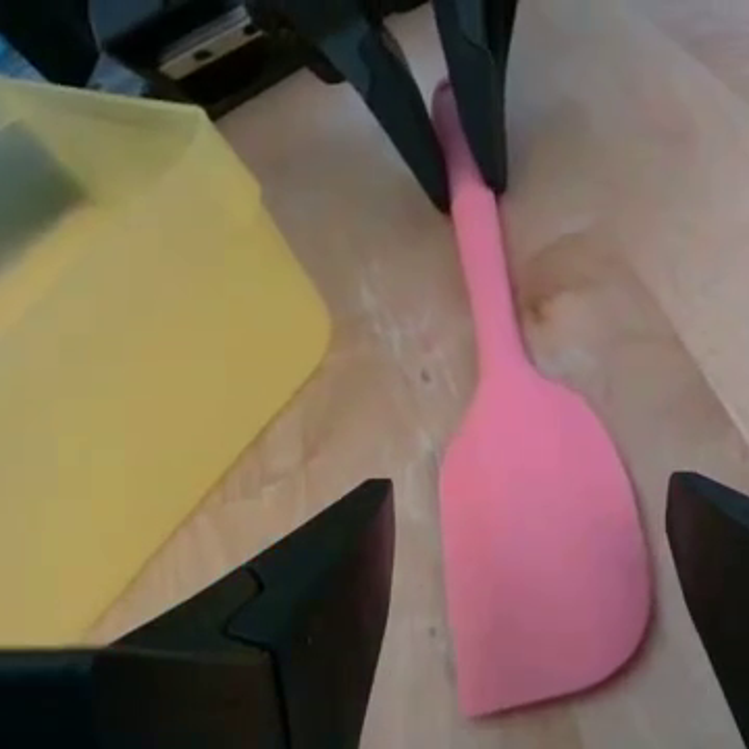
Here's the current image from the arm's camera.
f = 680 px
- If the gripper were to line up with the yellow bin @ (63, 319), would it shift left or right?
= left
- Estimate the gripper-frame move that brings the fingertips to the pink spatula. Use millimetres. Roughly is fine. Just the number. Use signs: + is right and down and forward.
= (+4, +14, -2)
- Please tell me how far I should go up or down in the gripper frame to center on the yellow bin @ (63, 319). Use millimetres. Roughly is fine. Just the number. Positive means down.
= -22
